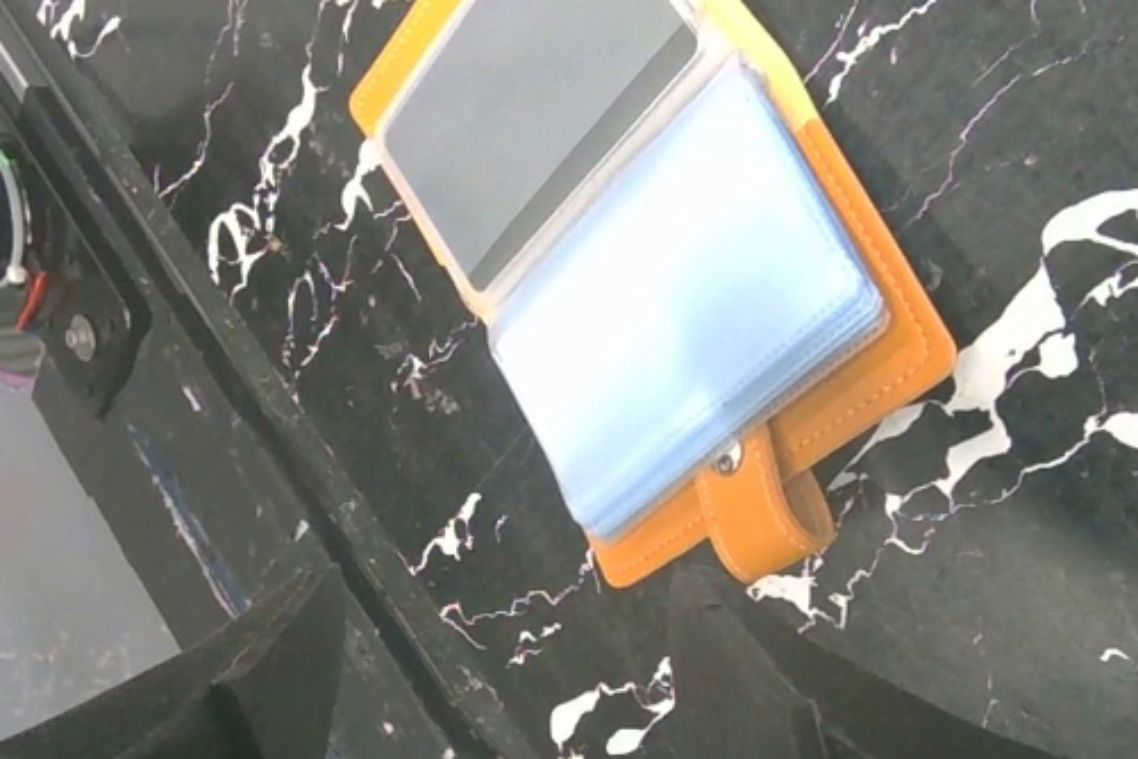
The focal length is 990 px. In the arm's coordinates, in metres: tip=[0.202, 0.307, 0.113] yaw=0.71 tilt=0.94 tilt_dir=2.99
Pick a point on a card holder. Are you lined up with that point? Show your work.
Card holder: at (705, 355)
Going straight down, the gripper lands at: (745, 489)
Error right in the picture ≈ -0.011 m
Error up in the picture ≈ 0.027 m
Picture right, in the arm's axes = (cos(yaw), sin(yaw)) = (cos(0.71), sin(0.71)) = (0.758, 0.652)
Picture up, in the arm's axes = (-sin(yaw), cos(yaw)) = (-0.652, 0.758)
Move = error right · picture right + error up · picture up = -0.011 · (0.758, 0.652) + 0.027 · (-0.652, 0.758) = (-0.026, 0.013) m
Target = tip + move = (0.202, 0.307) + (-0.026, 0.013) = (0.176, 0.320) m
Length of the move = √((-0.026)² + 0.013²) = 0.029 m
Lined up (within 0.02 m)? 0.029 ≥ 0.02, so no
